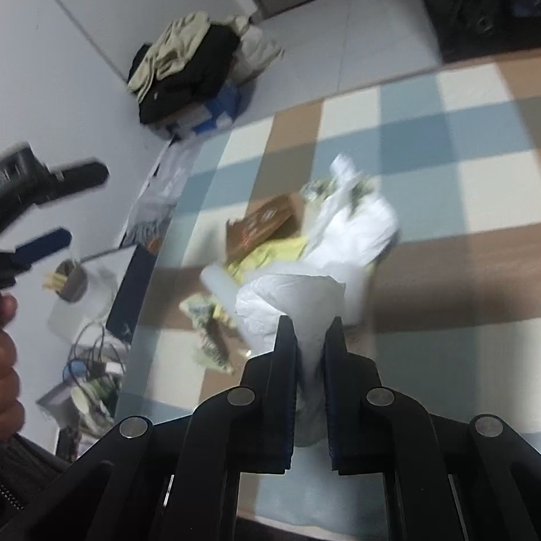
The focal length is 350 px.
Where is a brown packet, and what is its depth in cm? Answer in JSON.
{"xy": [243, 234], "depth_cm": 28.2}
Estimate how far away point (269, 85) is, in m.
1.45
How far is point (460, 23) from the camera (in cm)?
36.4
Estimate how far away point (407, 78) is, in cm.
32.9
